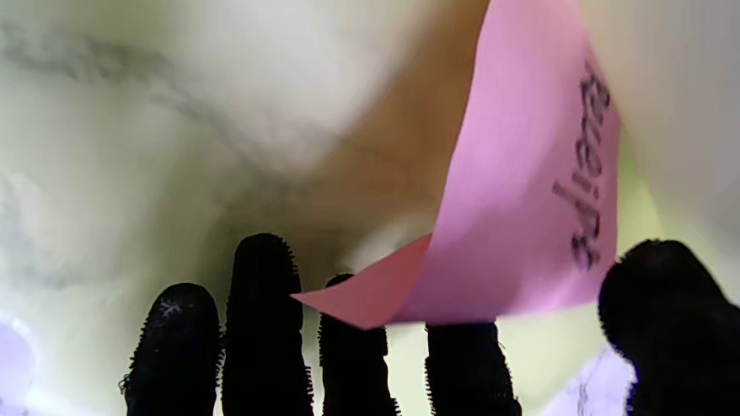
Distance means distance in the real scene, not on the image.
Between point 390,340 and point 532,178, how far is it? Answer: 0.08 m.
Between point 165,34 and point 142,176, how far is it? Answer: 0.03 m.
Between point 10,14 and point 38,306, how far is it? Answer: 0.07 m.
